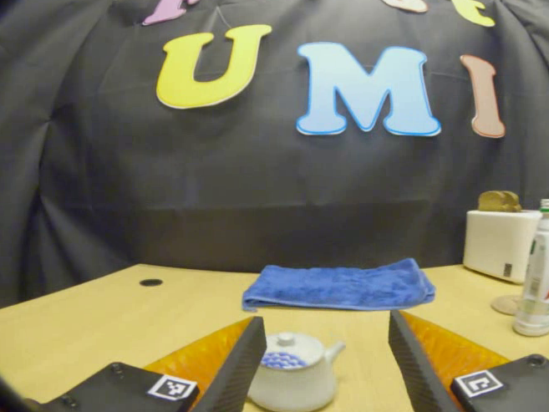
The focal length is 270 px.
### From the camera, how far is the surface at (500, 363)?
From the viewpoint of this photo, the surface at (500, 363) is 2.2 inches away.

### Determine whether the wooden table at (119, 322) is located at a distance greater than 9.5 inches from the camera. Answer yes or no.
yes

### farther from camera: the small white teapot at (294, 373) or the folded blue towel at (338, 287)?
Checking the small white teapot at (294, 373) against the folded blue towel at (338, 287), the farther from the camera turns out to be the folded blue towel.

